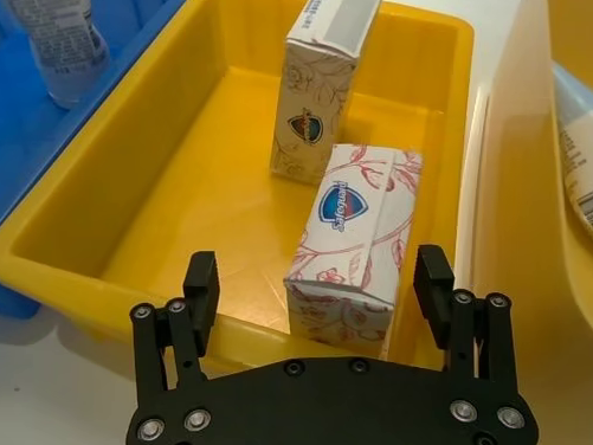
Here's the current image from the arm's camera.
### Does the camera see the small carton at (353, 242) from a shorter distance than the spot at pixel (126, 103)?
yes

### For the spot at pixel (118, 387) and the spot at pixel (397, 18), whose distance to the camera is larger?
spot at pixel (397, 18)

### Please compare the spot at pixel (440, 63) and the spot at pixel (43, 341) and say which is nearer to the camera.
spot at pixel (43, 341)

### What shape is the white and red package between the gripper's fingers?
It is a rectangular box.

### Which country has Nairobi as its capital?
Kenya

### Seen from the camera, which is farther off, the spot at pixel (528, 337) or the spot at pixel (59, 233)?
spot at pixel (59, 233)

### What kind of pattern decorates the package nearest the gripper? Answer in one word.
Floral

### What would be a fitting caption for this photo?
A black gripper reaches toward two Safeguard boxes in a yellow bin.

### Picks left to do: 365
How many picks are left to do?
There are 365 picks left to do.

